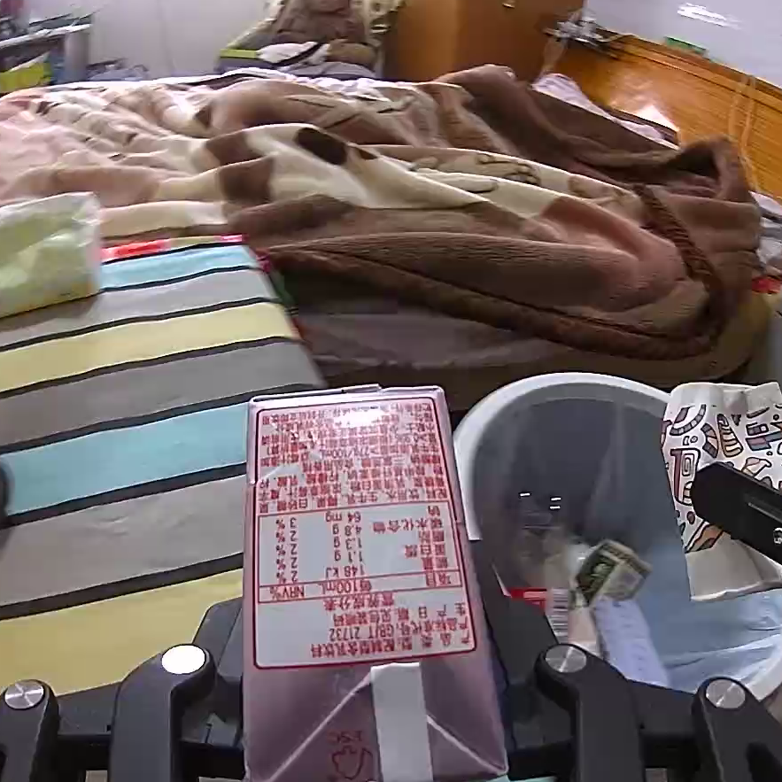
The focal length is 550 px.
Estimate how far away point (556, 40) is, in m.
1.537
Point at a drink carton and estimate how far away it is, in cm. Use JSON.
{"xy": [362, 574], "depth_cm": 8.4}
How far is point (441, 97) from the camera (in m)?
1.002
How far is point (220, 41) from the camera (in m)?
2.037
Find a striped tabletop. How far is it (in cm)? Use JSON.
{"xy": [101, 414], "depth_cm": 27.8}
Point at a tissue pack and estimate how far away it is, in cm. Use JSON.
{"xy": [17, 259], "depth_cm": 32.7}
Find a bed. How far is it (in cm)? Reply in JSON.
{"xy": [384, 184], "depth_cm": 70.0}
